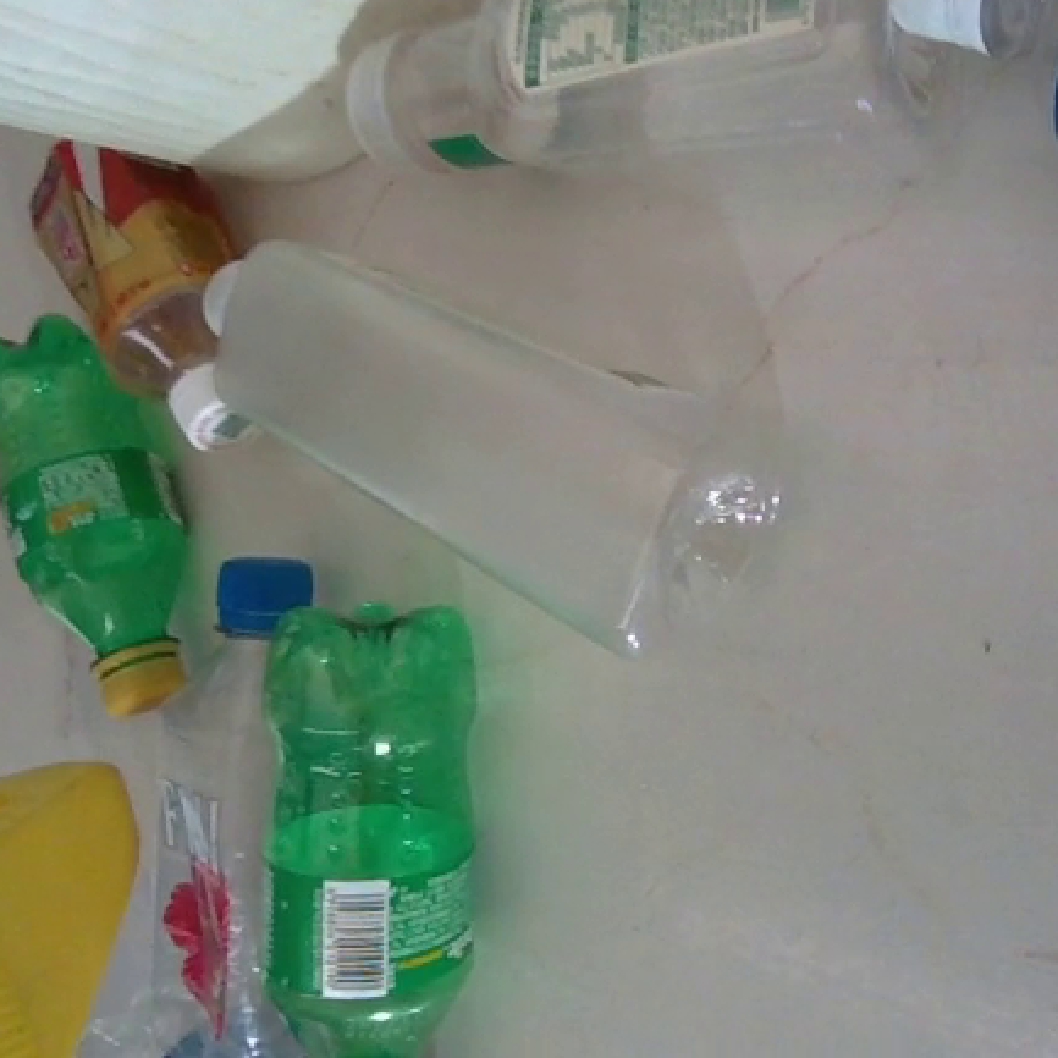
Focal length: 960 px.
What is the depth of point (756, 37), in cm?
18.6
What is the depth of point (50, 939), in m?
0.082
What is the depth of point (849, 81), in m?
0.182
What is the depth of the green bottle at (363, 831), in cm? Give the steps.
Real size ≈ 5.7 cm
Edge pixels: (269, 831), (475, 831)
Size in the image = 475 − 269 = 206 px
Distance = focal length × real size ÷ size in the image = 960 × 5.7 ÷ 206 = 26.6 cm
